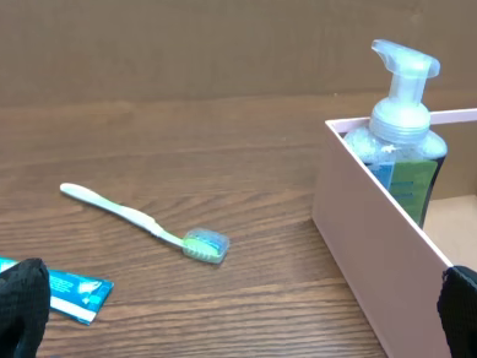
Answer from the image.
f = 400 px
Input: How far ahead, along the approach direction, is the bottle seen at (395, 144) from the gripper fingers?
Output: roughly 0.193 metres
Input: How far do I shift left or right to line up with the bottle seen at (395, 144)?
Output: 0.110 metres right
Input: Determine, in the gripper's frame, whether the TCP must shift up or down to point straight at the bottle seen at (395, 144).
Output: down
